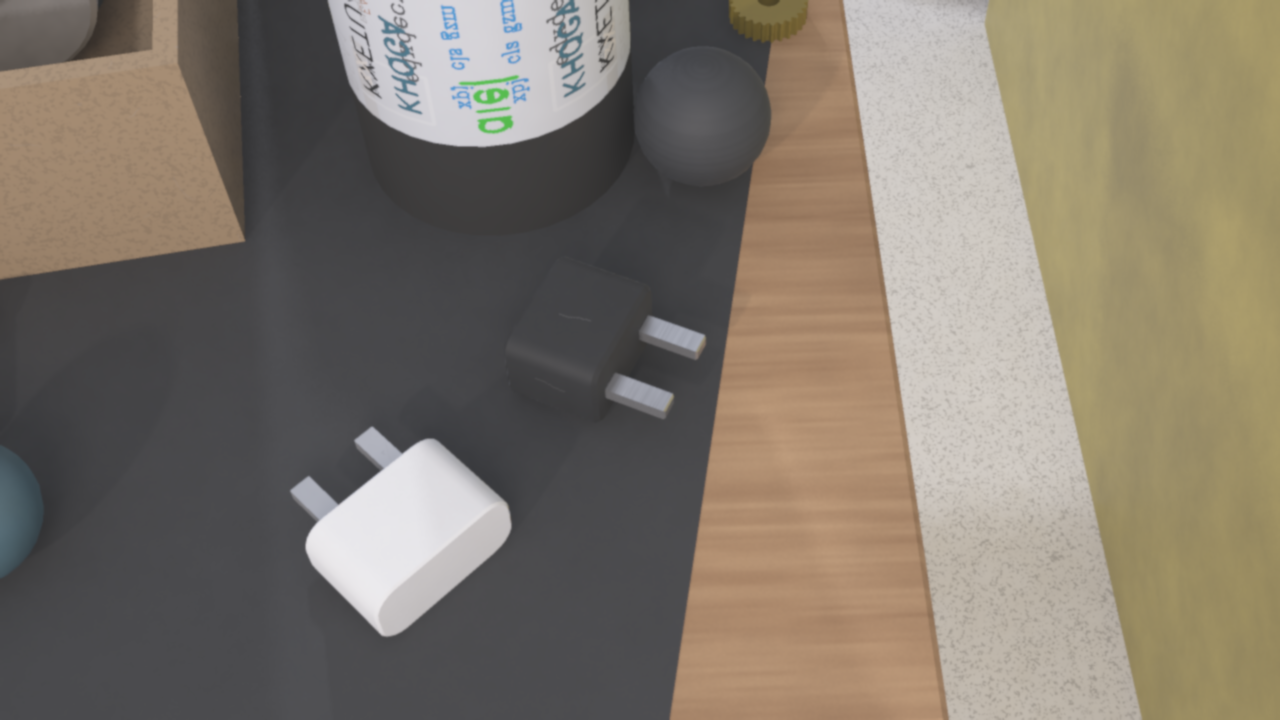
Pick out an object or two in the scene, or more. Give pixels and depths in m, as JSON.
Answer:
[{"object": "ball", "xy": [702, 116], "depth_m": 0.442}]

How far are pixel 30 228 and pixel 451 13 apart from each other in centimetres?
15.3

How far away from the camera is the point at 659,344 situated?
1.393ft

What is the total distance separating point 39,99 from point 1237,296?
69.6 centimetres

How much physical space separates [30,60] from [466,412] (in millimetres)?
204

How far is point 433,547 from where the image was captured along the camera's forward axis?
37.6 centimetres

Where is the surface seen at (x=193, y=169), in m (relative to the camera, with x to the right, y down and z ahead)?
(-0.132, -0.056, 0.439)

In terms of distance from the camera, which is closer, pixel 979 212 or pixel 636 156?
pixel 636 156

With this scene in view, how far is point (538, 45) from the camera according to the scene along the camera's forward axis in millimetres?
408

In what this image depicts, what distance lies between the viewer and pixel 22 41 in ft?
1.61

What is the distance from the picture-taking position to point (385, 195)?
1.565ft

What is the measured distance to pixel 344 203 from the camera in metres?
0.47

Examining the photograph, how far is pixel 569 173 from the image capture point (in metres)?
0.45

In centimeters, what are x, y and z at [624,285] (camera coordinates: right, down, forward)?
(-0.4, -2.1, 42.0)

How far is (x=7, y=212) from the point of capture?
17.31 inches

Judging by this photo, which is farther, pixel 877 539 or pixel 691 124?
pixel 691 124

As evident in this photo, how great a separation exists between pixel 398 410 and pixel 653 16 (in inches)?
7.10
